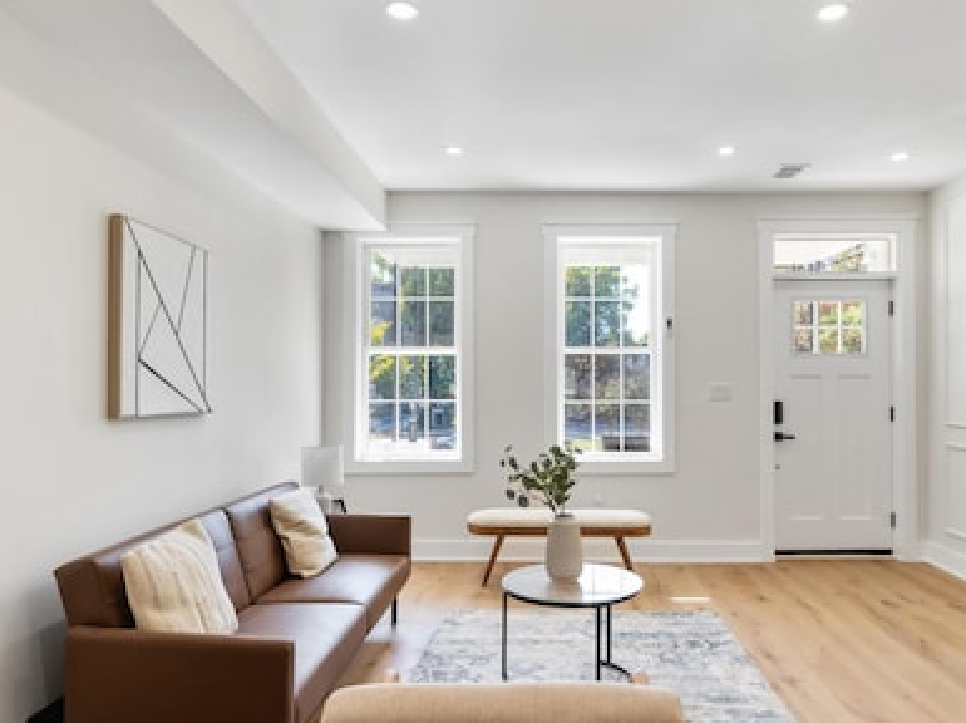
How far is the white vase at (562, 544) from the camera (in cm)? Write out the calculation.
Endpoints: (567, 512), (567, 584)
Physical size: about 29.9 cm
Size in pixels = 584 - 512 = 72 px
Focal length: about 770 px
Depth = focal length * physical size / size in pixels = 770 * 29.9 / 72 = 319.8 cm
